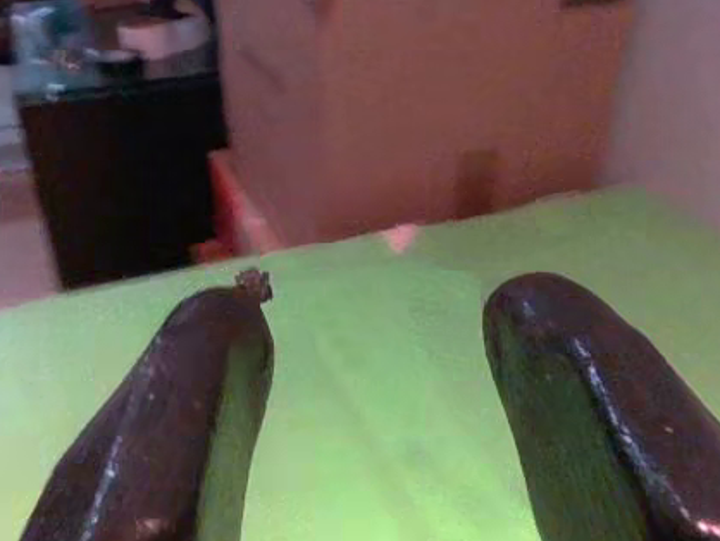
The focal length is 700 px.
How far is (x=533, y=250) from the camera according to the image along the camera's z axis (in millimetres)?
628

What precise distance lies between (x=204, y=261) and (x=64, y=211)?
21.1 cm

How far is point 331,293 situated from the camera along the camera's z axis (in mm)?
557

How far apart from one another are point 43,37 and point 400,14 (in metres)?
0.726

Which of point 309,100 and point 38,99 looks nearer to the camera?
point 309,100

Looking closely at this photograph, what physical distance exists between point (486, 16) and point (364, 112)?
0.442 feet

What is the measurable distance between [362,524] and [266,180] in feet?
1.625

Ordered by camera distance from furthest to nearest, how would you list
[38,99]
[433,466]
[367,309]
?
[38,99]
[367,309]
[433,466]

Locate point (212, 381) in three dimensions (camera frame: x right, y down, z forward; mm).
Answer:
(-15, 12, 73)

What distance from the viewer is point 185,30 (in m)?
0.993

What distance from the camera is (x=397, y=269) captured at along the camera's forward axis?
59.0 cm

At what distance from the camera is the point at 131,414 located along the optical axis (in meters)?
0.067

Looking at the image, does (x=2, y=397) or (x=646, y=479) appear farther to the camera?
(x=2, y=397)

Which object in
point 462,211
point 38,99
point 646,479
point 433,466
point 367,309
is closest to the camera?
point 646,479

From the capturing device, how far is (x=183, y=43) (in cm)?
99.6

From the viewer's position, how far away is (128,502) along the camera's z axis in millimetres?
60

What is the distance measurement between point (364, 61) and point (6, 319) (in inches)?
13.82

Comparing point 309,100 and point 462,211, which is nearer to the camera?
point 309,100

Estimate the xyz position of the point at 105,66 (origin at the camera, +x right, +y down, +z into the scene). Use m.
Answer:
(-0.350, -0.281, 0.939)

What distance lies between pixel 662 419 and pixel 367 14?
53.9 centimetres

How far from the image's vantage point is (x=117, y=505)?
0.195ft

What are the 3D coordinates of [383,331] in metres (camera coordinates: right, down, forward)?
(0.017, 0.045, 0.518)

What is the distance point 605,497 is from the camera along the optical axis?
0.070 meters
